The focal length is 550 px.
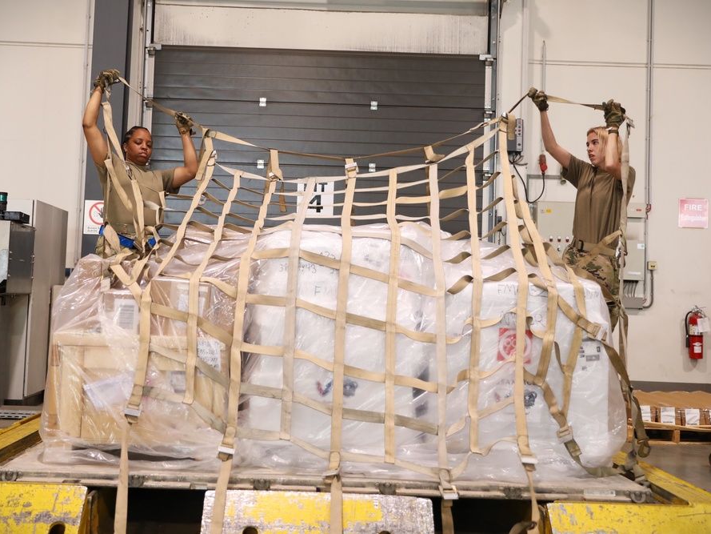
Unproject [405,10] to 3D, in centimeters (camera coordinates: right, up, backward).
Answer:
(56, 292, -631)

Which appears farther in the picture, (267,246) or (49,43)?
(49,43)

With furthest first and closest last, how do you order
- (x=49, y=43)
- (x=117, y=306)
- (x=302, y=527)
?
(x=49, y=43)
(x=117, y=306)
(x=302, y=527)

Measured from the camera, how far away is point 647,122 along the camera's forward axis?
6.30 meters

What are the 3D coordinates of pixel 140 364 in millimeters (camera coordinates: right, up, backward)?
(-909, -412, -2317)

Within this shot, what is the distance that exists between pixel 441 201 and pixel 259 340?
4.37 meters

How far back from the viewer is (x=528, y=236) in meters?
2.63

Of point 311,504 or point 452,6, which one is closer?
point 311,504

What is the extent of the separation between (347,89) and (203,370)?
468 cm

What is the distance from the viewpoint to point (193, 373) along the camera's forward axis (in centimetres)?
233

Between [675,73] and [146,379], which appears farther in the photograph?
[675,73]

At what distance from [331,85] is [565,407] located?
4.87 m

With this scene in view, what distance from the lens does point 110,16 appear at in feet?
18.1

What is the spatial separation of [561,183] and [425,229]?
13.4 feet

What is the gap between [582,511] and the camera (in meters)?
2.17

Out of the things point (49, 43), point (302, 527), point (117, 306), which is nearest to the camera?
point (302, 527)

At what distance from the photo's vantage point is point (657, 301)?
6238 mm

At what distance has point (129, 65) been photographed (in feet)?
18.4

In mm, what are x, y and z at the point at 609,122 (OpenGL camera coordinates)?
(1364, 779, -2996)

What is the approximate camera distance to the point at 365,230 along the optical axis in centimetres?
257

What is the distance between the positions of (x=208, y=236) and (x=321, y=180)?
2.40ft

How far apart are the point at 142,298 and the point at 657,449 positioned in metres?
3.91

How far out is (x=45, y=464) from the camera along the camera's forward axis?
2.37m
